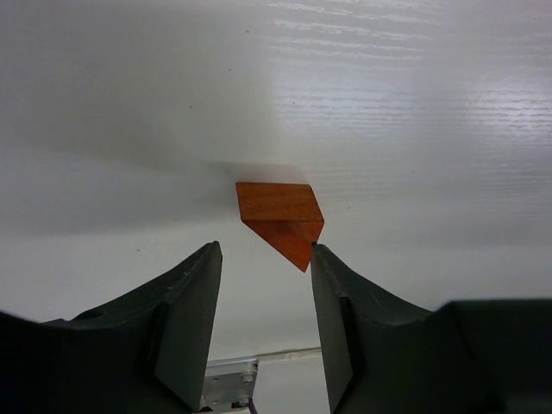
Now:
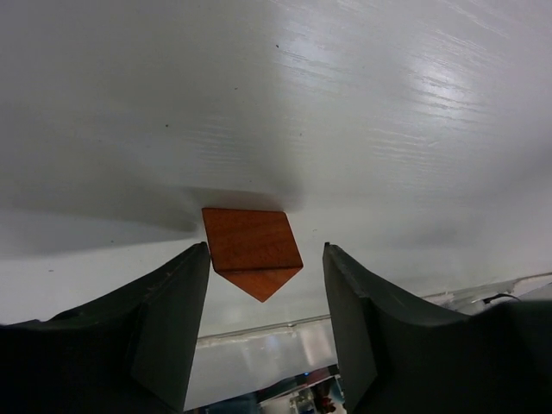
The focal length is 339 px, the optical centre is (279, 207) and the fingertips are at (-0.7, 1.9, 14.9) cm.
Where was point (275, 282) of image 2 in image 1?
[304, 241]
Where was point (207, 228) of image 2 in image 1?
[239, 195]
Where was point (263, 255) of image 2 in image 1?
[286, 212]
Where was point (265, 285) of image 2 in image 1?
[295, 245]
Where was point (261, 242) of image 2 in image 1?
[285, 204]
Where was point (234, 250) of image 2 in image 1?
[259, 208]
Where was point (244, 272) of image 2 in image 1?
[268, 224]
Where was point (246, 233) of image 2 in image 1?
[272, 198]
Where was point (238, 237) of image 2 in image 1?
[265, 200]
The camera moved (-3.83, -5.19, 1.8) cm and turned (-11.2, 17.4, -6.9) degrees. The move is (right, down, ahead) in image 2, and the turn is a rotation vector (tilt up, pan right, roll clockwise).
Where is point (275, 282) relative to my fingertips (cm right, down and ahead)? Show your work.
Same point in image 1: (304, 241)
Lens distortion: small
Without the rotation = (304, 241) rotated by (11.2, -17.4, 6.9) degrees = (199, 171)
Parallax in y = 171 - 282 = -111 px
Pixels from centre = 171 - 207 = -36 px
Depth = (focal length * move down - pixels from centre * move ahead) / parallax = (339 * (-5.19) - (-36) * 1.8) / (-111) = (-1759.41 - (-64.8)) / (-111) = -1694.61 / (-111) = 15.3 cm
Right of the camera = (x - centre x) * depth / focal length = (275 - 279) * 15.3 / 339 = -0.2 cm
Down from the camera = (y - centre y) * depth / focal length = (282 - 207) * 15.3 / 339 = 3.4 cm
Offset = (right, down, depth) - fingertips = (-0.2, 3.4, 15.3) - (-0.7, 1.9, 14.9) = (0.5, 1.5, 0.4) cm
Would closing now pinch that exact spot? maybe
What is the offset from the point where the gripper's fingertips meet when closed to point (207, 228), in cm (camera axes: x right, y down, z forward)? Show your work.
Same point in image 1: (239, 195)
Lens distortion: small
Without the rotation = (239, 195) rotated by (11.2, -17.4, 6.9) degrees = (130, 111)
Parallax in y = 111 - 228 = -117 px
Pixels from centre = 111 - 207 = -96 px
Depth = (focal length * move down - pixels from centre * move ahead) / parallax = (339 * (-5.19) - (-96) * 1.8) / (-117) = (-1759.41 - (-172.8)) / (-117) = -1586.61 / (-117) = 13.6 cm
Right of the camera = (x - centre x) * depth / focal length = (207 - 279) * 13.6 / 339 = -2.9 cm
Down from the camera = (y - centre y) * depth / focal length = (228 - 207) * 13.6 / 339 = 0.8 cm
Offset = (right, down, depth) - fingertips = (-2.9, 0.8, 13.6) - (-0.7, 1.9, 14.9) = (-2.2, -1.1, -1.3) cm
Would closing now pinch that exact spot? maybe
